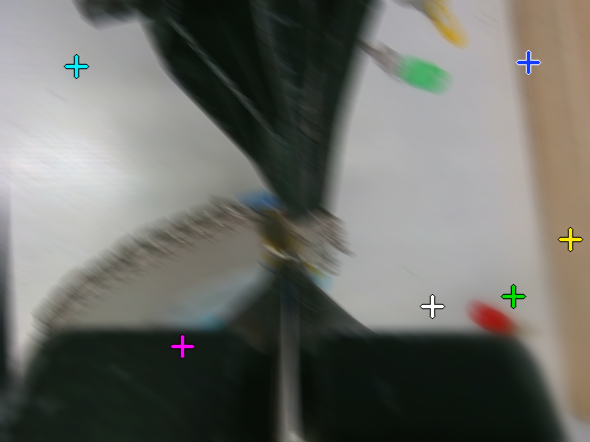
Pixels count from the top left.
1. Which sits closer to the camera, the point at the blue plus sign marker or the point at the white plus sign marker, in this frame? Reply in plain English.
Closer: the point at the white plus sign marker
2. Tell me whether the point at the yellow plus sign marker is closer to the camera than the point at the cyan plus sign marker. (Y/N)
N
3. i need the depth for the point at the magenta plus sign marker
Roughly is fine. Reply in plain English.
The point at the magenta plus sign marker sits about 3 cm away.
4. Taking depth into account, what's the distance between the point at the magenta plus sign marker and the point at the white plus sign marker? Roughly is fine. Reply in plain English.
Roughly 34 cm in a straight line.
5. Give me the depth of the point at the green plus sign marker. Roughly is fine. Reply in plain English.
38 cm.
